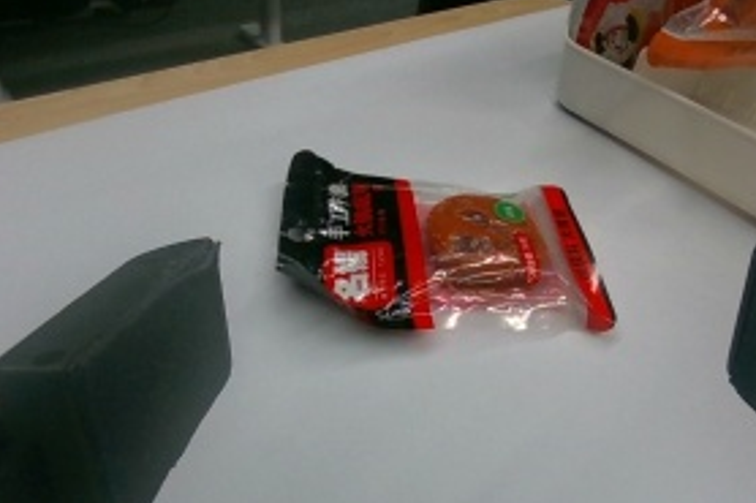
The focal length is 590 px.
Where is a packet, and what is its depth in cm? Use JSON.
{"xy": [428, 254], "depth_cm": 28.0}
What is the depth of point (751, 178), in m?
0.348
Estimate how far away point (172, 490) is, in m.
0.200
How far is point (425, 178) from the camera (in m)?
0.351
